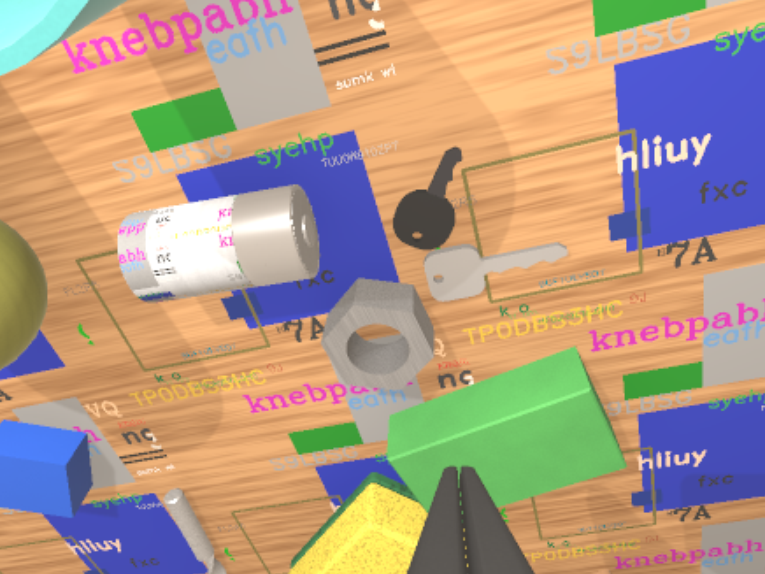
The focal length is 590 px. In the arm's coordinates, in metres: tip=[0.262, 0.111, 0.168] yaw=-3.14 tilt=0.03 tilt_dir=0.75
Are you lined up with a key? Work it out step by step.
Key: at (472, 267)
Spot straight below the gripper: (444, 264)
Gap right in the image ≈ 0.011 m
Gap up in the image ≈ -0.001 m
Image right, in the arm's axes = (cos(yaw), sin(yaw)) = (cos(-3.14), sin(-3.14)) = (-1.000, -0.002)
Image up, in the arm's axes = (-sin(yaw), cos(yaw)) = (0.002, -1.000)
Move = gap right × image right + gap up × image up = 0.011 × (-1.000, -0.002) + (-0.001) × (0.002, -1.000) = (-0.011, 0.001) m
Target = tip + move = (0.262, 0.111) + (-0.011, 0.001) = (0.251, 0.112) m
Length of the move = √((-0.011)² + 0.001²) = 0.011 m
Lined up (within 0.02 m)? 0.011 < 0.02, so yes
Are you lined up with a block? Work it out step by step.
Block: at (509, 432)
Spot straight below the gripper: (444, 264)
Gap right in the image ≈ 0.027 m
Gap up in the image ≈ -0.064 m
Image right, in the arm's axes = (cos(yaw), sin(yaw)) = (cos(-3.14), sin(-3.14)) = (-1.000, -0.002)
Image up, in the arm's axes = (-sin(yaw), cos(yaw)) = (0.002, -1.000)
Move = gap right × image right + gap up × image up = 0.027 × (-1.000, -0.002) + (-0.064) × (0.002, -1.000) = (-0.027, 0.064) m
Target = tip + move = (0.262, 0.111) + (-0.027, 0.064) = (0.235, 0.175) m
Length of the move = √((-0.027)² + 0.064²) = 0.069 m
Lined up (within 0.02 m)? 0.069 ≥ 0.02, so no
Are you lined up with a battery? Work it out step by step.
Battery: at (220, 244)
Spot straight below the gripper: (444, 264)
Gap right in the image ≈ -0.075 m
Gap up in the image ≈ 0.023 m
Image right, in the arm's axes = (cos(yaw), sin(yaw)) = (cos(-3.14), sin(-3.14)) = (-1.000, -0.002)
Image up, in the arm's axes = (-sin(yaw), cos(yaw)) = (0.002, -1.000)
Move = gap right × image right + gap up × image up = -0.075 × (-1.000, -0.002) + 0.023 × (0.002, -1.000) = (0.075, -0.023) m
Target = tip + move = (0.262, 0.111) + (0.075, -0.023) = (0.337, 0.088) m
Length of the move = √(0.075² + (-0.023)²) = 0.078 m
Lined up (within 0.02 m)? 0.078 ≥ 0.02, so no
